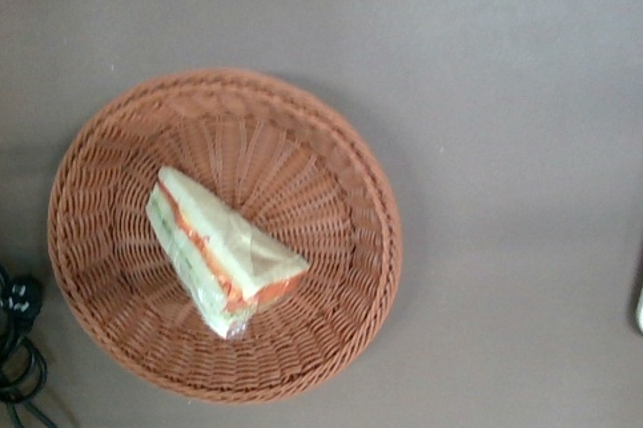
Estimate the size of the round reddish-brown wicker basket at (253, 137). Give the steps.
Actual span ≈ 29.1 cm
Edges: (48, 235), (400, 235)
Apparent span = 400 - 48 = 352 px
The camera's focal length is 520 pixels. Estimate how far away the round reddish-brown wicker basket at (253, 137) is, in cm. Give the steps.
Distance from the camera = focal length × actual span / apparent span = 520 × 29.1 / 352 = 43.0 cm
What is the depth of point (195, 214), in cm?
42.2
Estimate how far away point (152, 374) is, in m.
0.471
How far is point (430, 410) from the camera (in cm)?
53.7
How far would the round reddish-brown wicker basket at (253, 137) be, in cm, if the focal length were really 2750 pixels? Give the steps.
Distance from the camera = focal length × actual span / apparent span = 2750 × 29.1 / 352 = 227.3 cm
